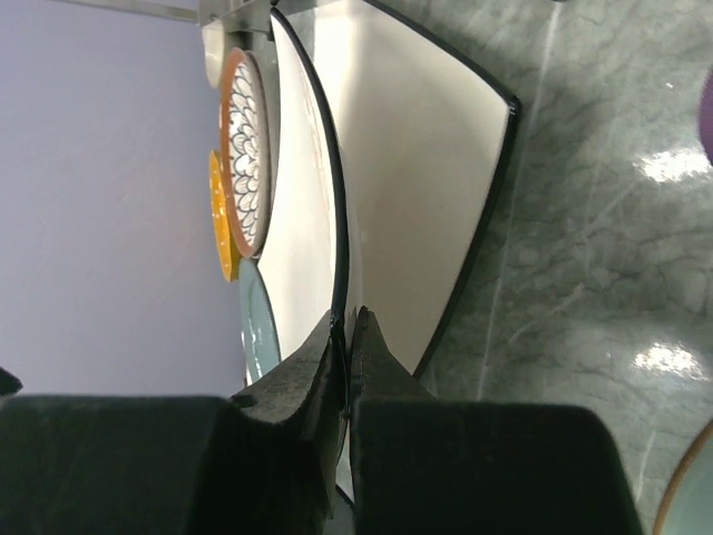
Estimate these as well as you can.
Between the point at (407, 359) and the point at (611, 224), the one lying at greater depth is the point at (407, 359).
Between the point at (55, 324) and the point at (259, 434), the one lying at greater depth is the point at (55, 324).
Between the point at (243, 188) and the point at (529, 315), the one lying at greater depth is the point at (243, 188).
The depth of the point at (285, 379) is 85mm.
